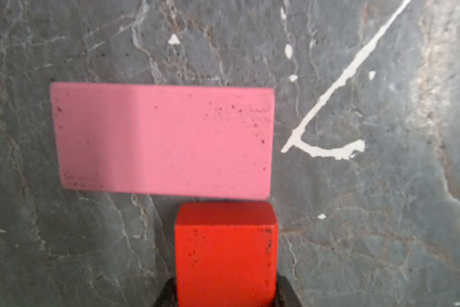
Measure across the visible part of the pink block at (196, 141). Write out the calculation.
Actual size: about 5.9 cm
Opposite edges: (56, 137), (272, 144)
Size in the image = sqrt((272 - 56)^2 + (144 - 137)^2) = 216 px
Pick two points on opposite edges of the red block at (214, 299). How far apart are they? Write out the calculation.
Actual size: about 2.8 cm
Opposite edges: (177, 299), (272, 299)
Size in the image = 272 - 177 = 95 px
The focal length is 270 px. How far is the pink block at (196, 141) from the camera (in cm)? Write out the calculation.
Distance = focal length * actual size / size in the image = 270 * 5.9 / 216 = 7.4 cm
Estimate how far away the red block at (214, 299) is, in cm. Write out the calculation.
Distance = focal length * actual size / size in the image = 270 * 2.8 / 95 = 8.0 cm
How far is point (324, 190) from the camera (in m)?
0.086
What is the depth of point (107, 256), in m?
0.098
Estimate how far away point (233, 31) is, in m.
0.078
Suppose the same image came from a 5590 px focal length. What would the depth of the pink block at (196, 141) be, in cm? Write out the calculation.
Distance = focal length * actual size / size in the image = 5590 * 5.9 / 216 = 152.7 cm
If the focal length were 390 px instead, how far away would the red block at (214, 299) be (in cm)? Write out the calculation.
Distance = focal length * actual size / size in the image = 390 * 2.8 / 95 = 11.5 cm
